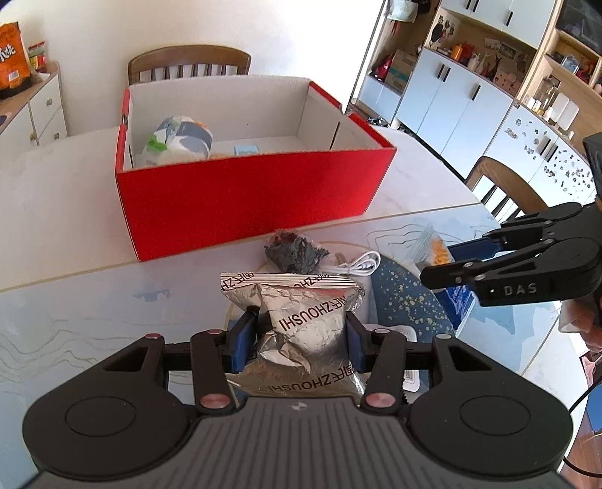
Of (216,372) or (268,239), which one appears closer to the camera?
(216,372)

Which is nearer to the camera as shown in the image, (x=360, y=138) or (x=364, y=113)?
(x=360, y=138)

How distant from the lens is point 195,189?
0.690 ft

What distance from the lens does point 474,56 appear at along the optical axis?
65.24 inches

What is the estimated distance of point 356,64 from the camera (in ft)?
3.571

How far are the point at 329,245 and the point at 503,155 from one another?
2.015m

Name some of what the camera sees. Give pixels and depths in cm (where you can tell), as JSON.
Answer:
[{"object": "small pale blue carton", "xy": [247, 150]}, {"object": "crumpled silver foil packet", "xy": [301, 320], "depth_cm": 13.0}, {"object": "open red box", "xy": [248, 187], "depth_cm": 23.6}]

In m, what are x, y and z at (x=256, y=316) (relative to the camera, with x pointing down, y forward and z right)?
(0.032, 0.135, -0.020)

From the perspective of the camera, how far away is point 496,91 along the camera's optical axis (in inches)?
55.77

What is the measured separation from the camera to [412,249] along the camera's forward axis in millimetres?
348

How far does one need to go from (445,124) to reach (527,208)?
1.674 metres

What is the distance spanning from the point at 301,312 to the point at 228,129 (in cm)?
35.7

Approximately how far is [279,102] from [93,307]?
376 millimetres

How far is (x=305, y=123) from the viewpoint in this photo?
43.0cm

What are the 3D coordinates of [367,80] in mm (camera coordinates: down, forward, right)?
(-1834, 2576, 749)

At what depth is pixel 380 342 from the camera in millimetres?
98

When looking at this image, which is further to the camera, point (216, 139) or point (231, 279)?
point (216, 139)

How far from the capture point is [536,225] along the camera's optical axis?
0.162 m
